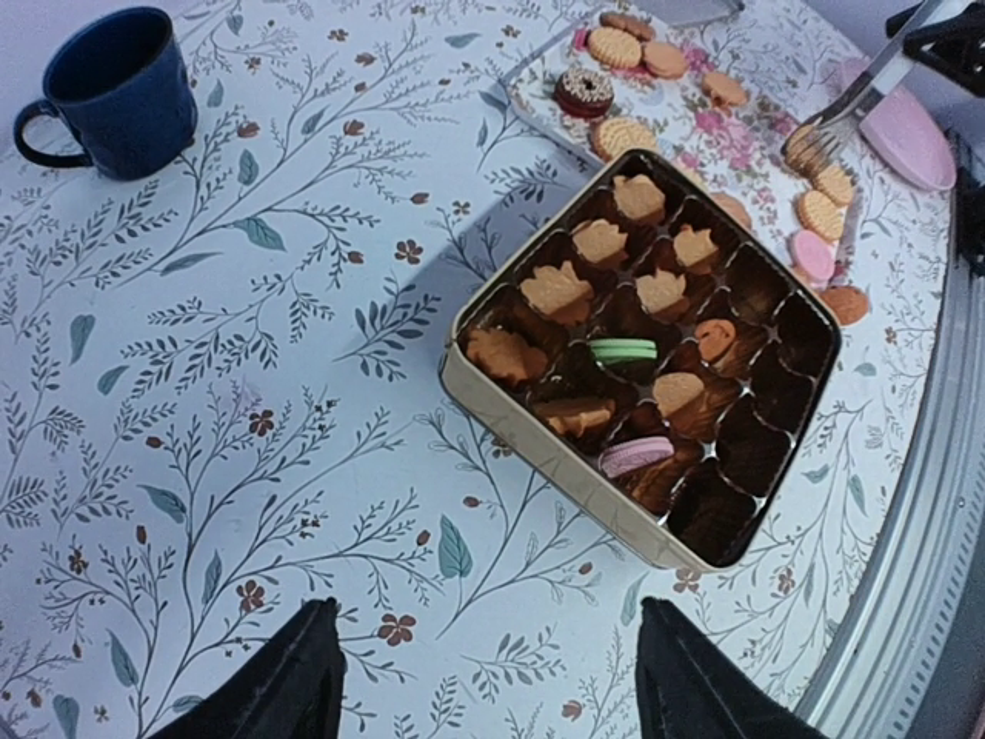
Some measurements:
Prompt: Distance of the brown cookie near <500, 353> from the gripper fingertips?
Response: ~17.3cm.

Prompt: Distance of the metal tray near <688, 511> from the gripper fingertips?
Response: ~19.4cm.

Prompt: Distance of the orange cookie near <613, 46> from the gripper fingertips?
Response: ~43.7cm.

